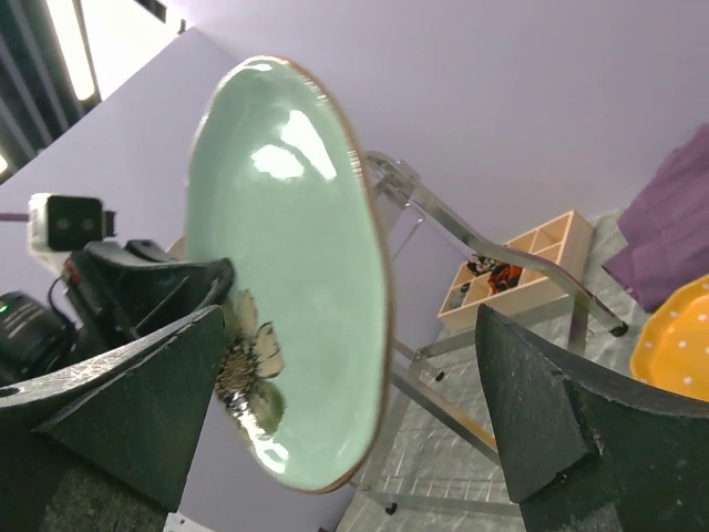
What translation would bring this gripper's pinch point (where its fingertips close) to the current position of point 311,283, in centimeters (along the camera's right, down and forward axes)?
(-1.7, -1.0, 4.6)

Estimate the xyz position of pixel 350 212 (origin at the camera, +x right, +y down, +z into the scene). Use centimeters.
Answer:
(-0.4, -1.8, 15.2)

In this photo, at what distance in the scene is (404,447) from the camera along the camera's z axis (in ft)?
2.660

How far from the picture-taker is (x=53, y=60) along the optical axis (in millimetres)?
2567

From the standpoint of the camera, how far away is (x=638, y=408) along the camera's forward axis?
6.5 centimetres

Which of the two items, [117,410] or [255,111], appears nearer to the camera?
[117,410]

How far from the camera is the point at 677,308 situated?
0.491m

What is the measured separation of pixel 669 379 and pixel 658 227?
9.27 inches

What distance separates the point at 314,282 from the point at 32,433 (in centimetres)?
13.3

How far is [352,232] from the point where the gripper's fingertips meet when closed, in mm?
30

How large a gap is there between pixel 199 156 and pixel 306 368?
0.143 meters

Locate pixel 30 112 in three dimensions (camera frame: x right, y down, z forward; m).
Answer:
(-2.037, -0.927, 2.644)

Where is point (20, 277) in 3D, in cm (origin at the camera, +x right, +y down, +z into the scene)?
(-59.9, 2.4, 75.4)

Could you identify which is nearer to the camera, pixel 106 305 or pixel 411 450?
pixel 106 305

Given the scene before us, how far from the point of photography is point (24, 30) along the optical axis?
91.90 inches

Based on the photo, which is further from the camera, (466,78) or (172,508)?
(466,78)

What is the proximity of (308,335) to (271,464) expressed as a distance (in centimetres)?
6.5

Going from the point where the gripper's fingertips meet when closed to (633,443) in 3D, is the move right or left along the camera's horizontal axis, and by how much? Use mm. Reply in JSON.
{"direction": "right", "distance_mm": 43}

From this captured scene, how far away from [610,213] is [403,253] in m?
0.463

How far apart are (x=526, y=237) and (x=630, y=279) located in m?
0.273

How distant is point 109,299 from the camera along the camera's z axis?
11.19 inches

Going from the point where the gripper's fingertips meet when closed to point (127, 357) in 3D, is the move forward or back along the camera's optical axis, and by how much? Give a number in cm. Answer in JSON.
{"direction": "back", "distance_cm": 5.1}

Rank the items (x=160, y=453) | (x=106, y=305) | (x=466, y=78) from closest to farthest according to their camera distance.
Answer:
1. (x=160, y=453)
2. (x=106, y=305)
3. (x=466, y=78)

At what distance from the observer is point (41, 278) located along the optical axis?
76.4 centimetres

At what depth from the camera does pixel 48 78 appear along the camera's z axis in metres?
2.604

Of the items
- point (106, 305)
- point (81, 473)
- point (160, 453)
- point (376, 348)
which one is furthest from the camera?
point (106, 305)

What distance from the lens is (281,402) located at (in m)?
0.216
